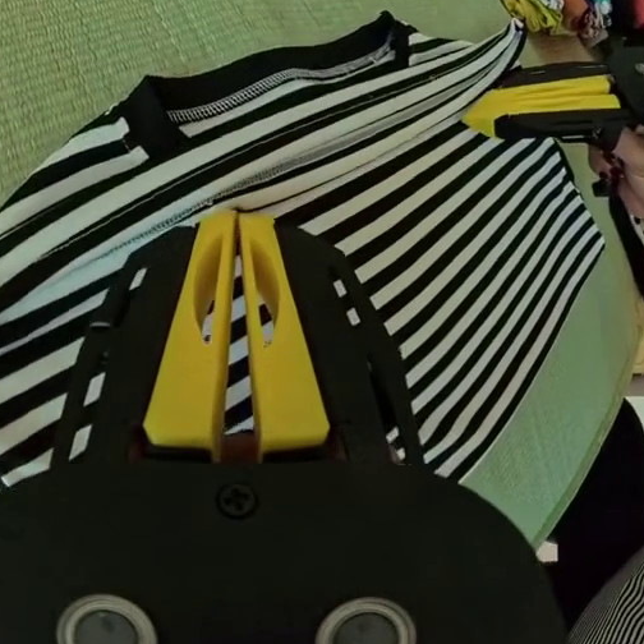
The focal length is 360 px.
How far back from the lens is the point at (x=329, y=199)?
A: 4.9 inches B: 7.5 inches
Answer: B
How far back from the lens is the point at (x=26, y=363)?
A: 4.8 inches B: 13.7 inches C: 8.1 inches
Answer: A
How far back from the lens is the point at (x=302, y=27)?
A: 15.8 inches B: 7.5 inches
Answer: B
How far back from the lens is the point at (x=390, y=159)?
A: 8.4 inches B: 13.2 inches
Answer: A
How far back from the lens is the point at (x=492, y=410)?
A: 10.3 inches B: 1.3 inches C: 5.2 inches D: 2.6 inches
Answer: A
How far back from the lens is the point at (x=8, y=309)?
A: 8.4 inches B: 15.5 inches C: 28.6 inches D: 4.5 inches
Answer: D
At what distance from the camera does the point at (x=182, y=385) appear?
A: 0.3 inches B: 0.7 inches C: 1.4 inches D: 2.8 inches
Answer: D
